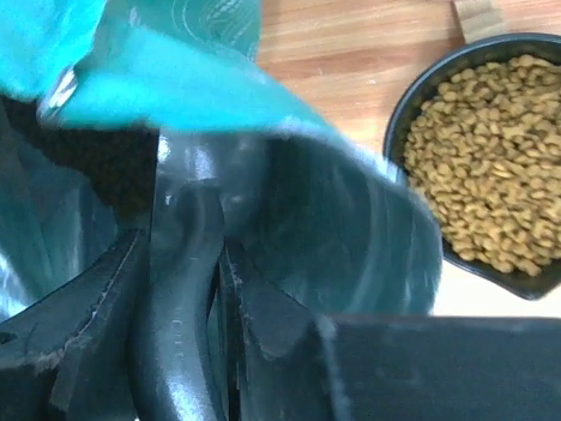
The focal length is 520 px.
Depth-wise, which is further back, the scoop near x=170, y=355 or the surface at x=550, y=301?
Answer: surface at x=550, y=301
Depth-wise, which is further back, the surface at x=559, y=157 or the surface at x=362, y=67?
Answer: surface at x=362, y=67
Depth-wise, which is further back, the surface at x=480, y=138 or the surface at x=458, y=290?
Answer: surface at x=458, y=290
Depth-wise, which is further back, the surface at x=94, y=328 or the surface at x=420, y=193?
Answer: surface at x=420, y=193
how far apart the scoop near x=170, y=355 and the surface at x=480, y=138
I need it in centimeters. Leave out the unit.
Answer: 24
